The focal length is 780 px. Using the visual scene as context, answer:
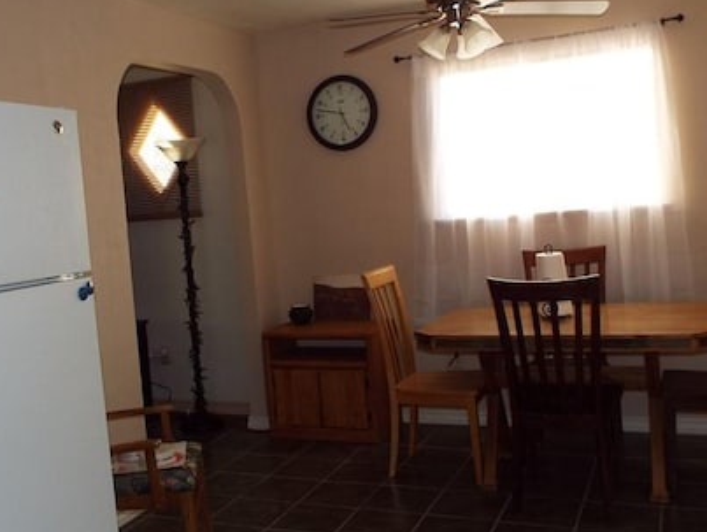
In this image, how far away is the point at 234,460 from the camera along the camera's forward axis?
4206 millimetres

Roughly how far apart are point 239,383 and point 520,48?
104 inches

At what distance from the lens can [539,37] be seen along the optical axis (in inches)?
166

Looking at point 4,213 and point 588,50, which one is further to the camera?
point 588,50

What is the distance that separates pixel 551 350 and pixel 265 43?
2.61 meters

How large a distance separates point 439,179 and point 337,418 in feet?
4.75

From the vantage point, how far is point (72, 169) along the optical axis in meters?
2.12

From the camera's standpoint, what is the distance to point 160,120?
496 centimetres

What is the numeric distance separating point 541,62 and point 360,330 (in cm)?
173

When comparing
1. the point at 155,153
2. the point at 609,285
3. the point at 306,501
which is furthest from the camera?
the point at 155,153

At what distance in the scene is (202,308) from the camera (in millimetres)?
5061

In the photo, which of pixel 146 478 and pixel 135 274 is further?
pixel 135 274

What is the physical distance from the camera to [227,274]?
497 centimetres

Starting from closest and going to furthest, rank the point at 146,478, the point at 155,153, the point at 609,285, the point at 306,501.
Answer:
the point at 146,478 → the point at 306,501 → the point at 609,285 → the point at 155,153

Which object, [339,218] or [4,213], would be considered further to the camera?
[339,218]

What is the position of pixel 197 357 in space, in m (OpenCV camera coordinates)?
(-0.99, 0.58, 4.92)

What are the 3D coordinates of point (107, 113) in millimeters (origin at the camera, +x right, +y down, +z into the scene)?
(-1114, -692, 3448)

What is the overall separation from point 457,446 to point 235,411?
1535 millimetres

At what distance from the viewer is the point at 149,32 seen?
3.80 m

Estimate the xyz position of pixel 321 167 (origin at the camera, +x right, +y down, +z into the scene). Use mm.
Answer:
(-196, -604, 4783)

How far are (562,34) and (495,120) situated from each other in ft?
1.82

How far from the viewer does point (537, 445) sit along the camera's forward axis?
13.2 feet

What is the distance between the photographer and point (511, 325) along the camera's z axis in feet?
11.6
